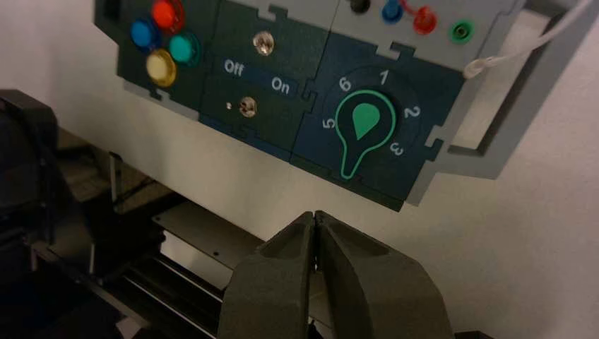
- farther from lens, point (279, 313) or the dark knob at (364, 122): the dark knob at (364, 122)
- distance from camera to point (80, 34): 420 mm
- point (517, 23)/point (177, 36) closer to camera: point (517, 23)
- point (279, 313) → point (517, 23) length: 239 mm
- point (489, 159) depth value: 201 mm
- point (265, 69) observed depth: 244 mm
